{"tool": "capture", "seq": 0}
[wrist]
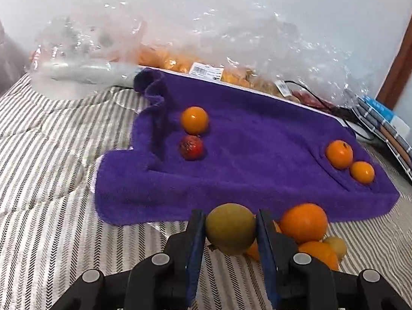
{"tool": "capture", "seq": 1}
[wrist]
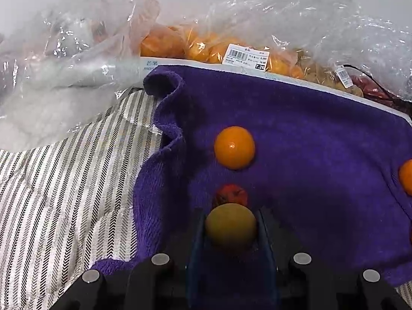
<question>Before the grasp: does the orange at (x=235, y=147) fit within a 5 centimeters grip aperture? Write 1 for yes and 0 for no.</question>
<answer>1</answer>
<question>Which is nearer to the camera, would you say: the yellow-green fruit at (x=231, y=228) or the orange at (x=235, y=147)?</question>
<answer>the yellow-green fruit</answer>
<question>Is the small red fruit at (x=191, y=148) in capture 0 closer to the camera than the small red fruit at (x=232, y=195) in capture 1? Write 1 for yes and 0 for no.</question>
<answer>0</answer>
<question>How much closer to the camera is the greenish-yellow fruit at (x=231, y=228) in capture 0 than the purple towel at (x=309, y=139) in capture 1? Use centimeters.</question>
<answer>12.3 centimeters</answer>
